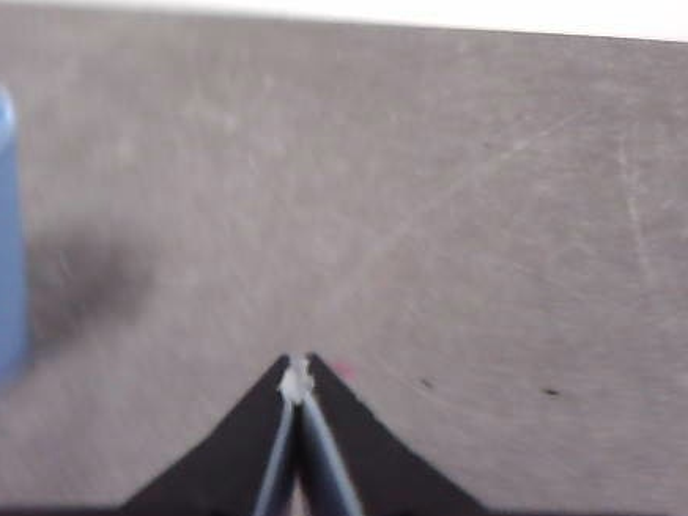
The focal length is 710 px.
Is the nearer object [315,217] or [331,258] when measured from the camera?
[331,258]

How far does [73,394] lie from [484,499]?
0.166 metres

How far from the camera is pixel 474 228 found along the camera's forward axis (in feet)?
1.343

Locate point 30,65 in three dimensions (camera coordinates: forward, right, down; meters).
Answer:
(0.576, -0.262, -0.161)

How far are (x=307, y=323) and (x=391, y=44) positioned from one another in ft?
1.342

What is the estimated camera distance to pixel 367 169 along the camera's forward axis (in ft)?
1.518

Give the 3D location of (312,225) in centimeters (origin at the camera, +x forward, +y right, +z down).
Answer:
(40.3, -1.8, -1.8)

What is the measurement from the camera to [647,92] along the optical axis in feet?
1.944

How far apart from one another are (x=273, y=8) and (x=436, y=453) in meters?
0.563

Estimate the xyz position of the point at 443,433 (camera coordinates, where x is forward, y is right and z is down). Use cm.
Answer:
(28.5, 3.9, 6.9)

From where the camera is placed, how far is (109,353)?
308 millimetres

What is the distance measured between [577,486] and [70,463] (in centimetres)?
18.6

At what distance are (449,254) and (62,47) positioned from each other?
1.384 ft

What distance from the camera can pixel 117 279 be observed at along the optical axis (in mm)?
351

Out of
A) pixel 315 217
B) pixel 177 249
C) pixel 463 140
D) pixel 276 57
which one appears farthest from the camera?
pixel 276 57

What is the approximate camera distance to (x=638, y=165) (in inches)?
19.01

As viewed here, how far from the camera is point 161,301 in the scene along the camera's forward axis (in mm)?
339

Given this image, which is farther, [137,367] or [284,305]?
[284,305]

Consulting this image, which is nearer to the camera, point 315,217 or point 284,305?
point 284,305

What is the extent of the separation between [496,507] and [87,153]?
13.25 inches

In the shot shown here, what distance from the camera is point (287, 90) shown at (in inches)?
22.24

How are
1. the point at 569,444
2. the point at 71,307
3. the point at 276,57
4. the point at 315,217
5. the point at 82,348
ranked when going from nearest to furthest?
1. the point at 569,444
2. the point at 82,348
3. the point at 71,307
4. the point at 315,217
5. the point at 276,57

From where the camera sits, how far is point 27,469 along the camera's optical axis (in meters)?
0.256
